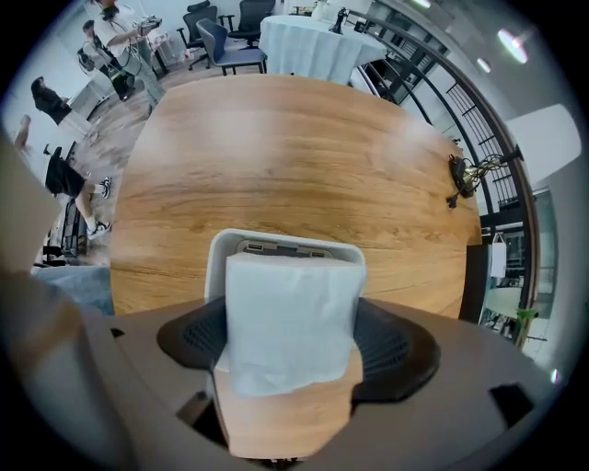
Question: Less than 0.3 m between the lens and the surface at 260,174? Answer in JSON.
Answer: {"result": true}

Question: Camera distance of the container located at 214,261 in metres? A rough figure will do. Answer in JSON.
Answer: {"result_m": 0.10}

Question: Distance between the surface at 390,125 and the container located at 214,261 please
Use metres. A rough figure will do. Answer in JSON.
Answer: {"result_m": 0.40}

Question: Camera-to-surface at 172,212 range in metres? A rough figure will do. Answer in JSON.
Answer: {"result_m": 0.16}

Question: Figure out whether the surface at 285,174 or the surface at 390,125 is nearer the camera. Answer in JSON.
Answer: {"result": "surface at 285,174"}

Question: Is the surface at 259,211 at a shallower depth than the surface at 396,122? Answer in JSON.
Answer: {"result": true}

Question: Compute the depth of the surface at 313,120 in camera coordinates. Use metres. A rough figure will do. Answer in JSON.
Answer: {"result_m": 0.20}

